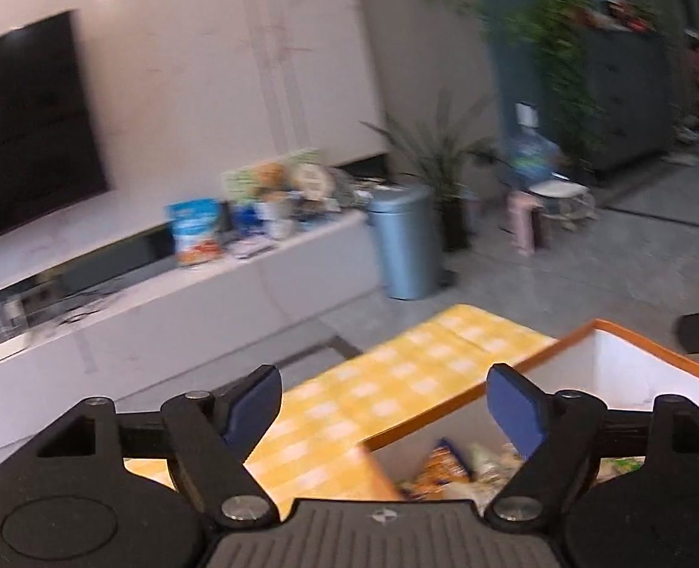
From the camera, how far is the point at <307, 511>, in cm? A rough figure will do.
Looks like 6cm.
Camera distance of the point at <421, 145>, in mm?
It's about 2089mm away.
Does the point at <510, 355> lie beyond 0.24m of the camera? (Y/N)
Y
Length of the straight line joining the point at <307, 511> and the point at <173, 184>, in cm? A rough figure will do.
Best guess: 175cm.
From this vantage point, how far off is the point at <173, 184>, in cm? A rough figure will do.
163cm.
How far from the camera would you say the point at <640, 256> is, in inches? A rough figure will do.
Roughly 62in.
